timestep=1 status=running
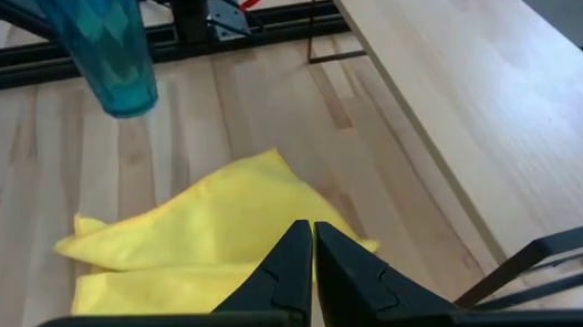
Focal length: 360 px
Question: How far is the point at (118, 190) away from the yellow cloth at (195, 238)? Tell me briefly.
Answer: They're about 12.2 centimetres apart.

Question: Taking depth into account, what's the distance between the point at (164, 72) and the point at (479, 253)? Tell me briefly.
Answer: I get 48.6 centimetres.

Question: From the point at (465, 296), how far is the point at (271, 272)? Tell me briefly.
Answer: About 26.4 centimetres.

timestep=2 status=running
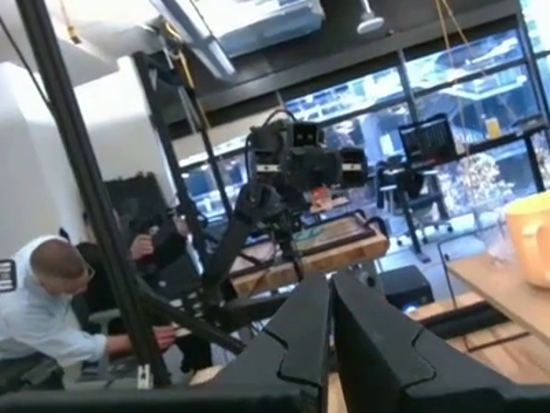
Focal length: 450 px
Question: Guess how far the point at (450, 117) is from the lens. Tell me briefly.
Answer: 428.4 centimetres or so.

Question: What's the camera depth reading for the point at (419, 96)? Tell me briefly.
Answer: It's about 431.7 centimetres away.

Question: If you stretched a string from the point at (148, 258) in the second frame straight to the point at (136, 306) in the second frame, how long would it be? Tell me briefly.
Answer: roughly 142.7 centimetres

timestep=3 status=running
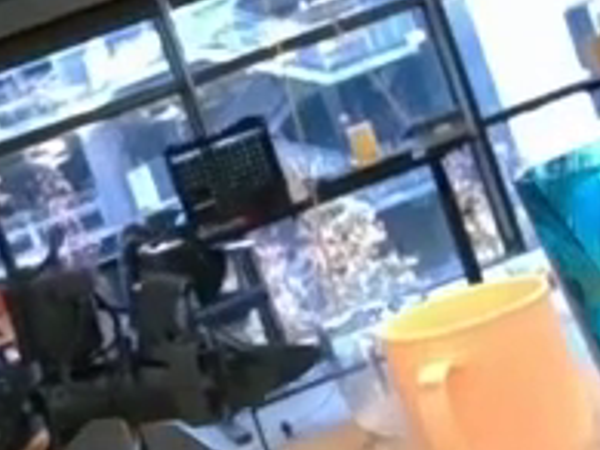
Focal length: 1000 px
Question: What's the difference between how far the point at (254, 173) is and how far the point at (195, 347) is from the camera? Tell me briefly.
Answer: About 383.2 centimetres further away.

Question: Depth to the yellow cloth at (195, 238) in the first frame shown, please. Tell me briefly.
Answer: 37.6 centimetres from the camera.

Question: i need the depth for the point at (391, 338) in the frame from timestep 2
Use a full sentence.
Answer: The point at (391, 338) in the frame from timestep 2 sits about 7.1 centimetres away.

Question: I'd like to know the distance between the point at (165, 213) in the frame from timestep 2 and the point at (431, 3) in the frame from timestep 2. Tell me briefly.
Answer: My estimate is 342.4 centimetres.

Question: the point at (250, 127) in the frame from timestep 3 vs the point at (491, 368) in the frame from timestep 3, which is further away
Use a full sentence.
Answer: The point at (250, 127) in the frame from timestep 3 is the farther one.

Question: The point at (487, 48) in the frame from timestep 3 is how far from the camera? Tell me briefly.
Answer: I'd say 488.7 centimetres.

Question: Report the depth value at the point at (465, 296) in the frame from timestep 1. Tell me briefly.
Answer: 27.9 centimetres.

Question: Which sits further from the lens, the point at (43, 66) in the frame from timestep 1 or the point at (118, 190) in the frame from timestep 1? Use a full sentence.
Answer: The more distant is the point at (43, 66) in the frame from timestep 1.

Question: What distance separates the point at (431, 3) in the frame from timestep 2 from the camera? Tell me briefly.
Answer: Roughly 421.8 centimetres.

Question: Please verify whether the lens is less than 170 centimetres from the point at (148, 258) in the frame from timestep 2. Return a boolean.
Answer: False

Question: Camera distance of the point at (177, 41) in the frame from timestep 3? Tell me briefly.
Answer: Somewhere near 457.0 centimetres.

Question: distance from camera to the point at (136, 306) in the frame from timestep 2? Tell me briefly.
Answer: Estimated at 78.5 centimetres.

